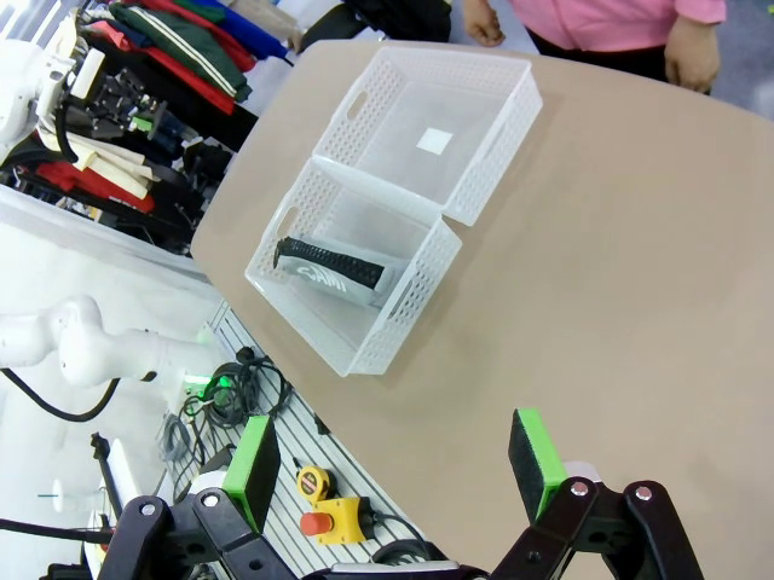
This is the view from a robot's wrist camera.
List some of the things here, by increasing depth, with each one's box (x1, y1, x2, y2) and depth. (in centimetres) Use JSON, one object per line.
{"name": "white plastic basket", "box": [246, 161, 461, 376], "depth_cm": 59.1}
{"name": "white plastic basket", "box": [314, 47, 542, 225], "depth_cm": 59.9}
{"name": "yellow tape measure", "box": [296, 466, 331, 503], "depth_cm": 68.7}
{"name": "red garment", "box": [88, 21, 129, 51], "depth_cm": 115.3}
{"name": "red garment", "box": [36, 162, 155, 214], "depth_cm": 150.0}
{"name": "red garment", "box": [139, 0, 255, 72], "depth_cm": 160.6}

